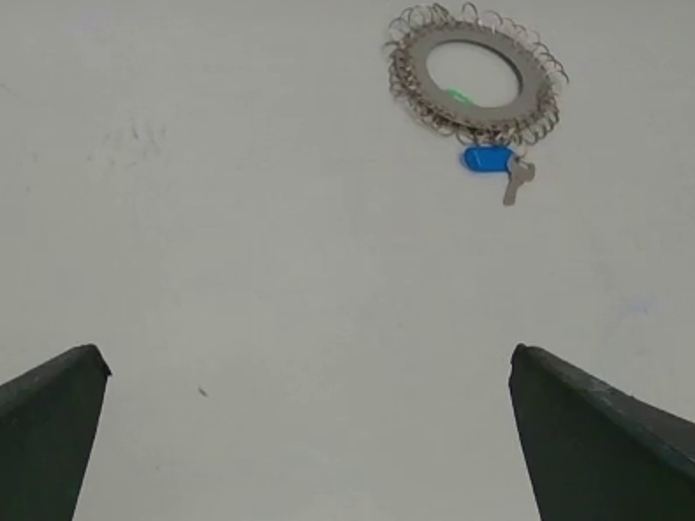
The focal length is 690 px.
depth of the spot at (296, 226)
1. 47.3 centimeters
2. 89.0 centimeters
1. 47.3 centimeters
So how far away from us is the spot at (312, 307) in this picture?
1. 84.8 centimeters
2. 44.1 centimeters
2. 44.1 centimeters
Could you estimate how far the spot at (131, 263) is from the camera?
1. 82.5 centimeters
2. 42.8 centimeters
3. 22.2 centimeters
2. 42.8 centimeters
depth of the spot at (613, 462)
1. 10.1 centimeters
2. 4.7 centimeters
1. 10.1 centimeters
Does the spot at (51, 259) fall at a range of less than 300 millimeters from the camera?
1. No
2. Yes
1. No
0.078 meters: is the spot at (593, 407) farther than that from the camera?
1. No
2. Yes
2. Yes
